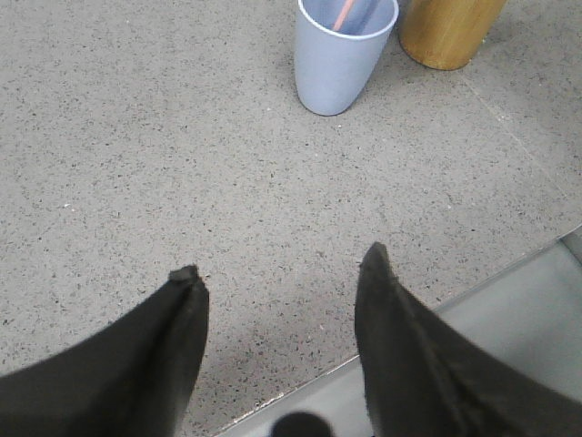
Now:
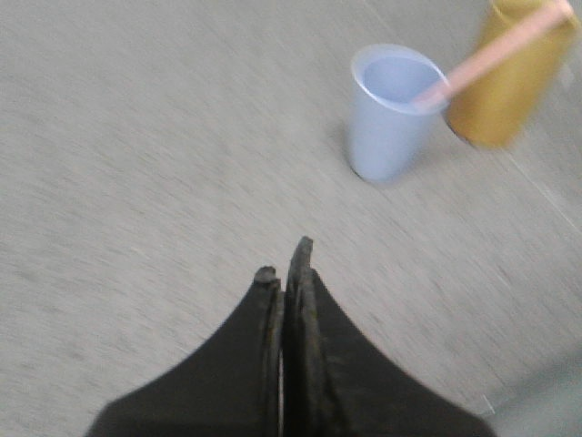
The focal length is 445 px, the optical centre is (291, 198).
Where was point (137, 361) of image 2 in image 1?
[73, 321]
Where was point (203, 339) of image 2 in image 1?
[143, 292]
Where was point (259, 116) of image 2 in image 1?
[195, 46]
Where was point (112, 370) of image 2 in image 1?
[46, 333]
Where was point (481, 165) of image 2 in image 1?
[434, 89]
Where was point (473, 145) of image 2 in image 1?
[428, 69]
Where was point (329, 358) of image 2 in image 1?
on the gripper
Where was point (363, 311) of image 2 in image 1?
[311, 251]
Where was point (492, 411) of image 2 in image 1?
hidden
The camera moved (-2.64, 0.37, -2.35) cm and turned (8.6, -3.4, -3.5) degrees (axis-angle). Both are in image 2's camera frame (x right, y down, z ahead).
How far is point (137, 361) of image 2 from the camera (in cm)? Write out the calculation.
In image 1: (73, 321)
Lens distortion: small
Corrected for the turn = (73, 321) rotated by (-8.6, 3.4, 3.5) degrees = (85, 378)
Shift in x = 85 - 137 = -52 px
Pixels from centre = 85 - 291 = -206 px
Depth = (focal length * move right - pixels from centre * move ahead) / shift = (445 * (-2.64) - (-206) * (-2.35)) / (-52) = (-1174.8 - 484.1) / (-52) = -1658.9 / (-52) = 31.9 cm
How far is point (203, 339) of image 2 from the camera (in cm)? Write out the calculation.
In image 1: (143, 292)
Lens distortion: small
Corrected for the turn = (143, 292) rotated by (-8.6, 3.4, 3.5) degrees = (159, 353)
Shift in x = 159 - 203 = -44 px
Pixels from centre = 159 - 291 = -132 px
Depth = (focal length * move right - pixels from centre * move ahead) / shift = (445 * (-2.64) - (-132) * (-2.35)) / (-44) = (-1174.8 - 310.2) / (-44) = -1485 / (-44) = 33.8 cm
